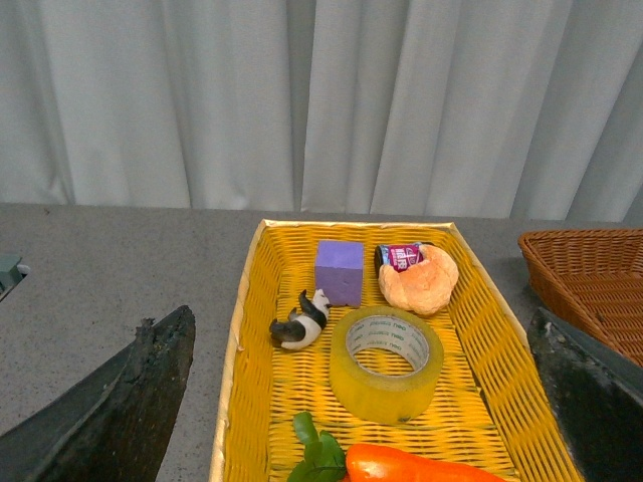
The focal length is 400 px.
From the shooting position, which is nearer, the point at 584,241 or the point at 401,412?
the point at 401,412

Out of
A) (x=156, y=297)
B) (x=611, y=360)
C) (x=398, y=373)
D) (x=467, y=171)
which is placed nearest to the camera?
(x=611, y=360)

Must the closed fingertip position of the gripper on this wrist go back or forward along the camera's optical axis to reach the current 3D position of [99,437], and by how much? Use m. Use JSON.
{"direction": "back", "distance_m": 0.038}

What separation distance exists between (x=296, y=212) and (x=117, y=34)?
0.374 meters

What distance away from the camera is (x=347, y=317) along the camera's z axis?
0.416 meters

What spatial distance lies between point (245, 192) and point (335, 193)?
0.511 ft

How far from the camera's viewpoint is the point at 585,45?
59.9 centimetres

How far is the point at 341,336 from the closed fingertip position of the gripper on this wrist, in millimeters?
299

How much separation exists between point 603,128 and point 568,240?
0.748 ft

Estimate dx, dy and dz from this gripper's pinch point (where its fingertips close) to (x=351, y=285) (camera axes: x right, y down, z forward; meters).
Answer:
(0.026, 0.027, 0.381)

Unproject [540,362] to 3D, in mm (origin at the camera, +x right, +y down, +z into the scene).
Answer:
(52, 27, 94)

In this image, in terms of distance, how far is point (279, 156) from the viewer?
2.159 feet

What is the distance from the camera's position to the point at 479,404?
0.394 meters

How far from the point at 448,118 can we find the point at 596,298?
0.339 meters

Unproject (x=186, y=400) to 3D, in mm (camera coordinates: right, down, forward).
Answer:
(-131, 149, 388)

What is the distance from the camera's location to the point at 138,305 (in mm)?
497

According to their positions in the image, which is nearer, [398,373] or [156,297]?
[398,373]

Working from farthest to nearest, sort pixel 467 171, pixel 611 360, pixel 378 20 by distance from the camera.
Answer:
pixel 467 171 > pixel 378 20 > pixel 611 360

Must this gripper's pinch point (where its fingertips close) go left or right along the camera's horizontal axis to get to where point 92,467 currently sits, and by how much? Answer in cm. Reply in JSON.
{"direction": "left", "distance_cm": 4.6}

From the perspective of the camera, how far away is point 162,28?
0.562 meters

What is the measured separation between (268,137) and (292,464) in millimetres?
473

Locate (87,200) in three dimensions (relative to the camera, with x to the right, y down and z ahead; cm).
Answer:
(-41.1, -8.3, 70.2)

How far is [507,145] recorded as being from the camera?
2.183 ft

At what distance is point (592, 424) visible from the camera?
0.078 metres

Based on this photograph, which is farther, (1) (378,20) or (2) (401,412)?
(1) (378,20)

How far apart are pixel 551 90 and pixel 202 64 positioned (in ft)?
1.798

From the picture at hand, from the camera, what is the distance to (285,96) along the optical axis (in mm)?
608
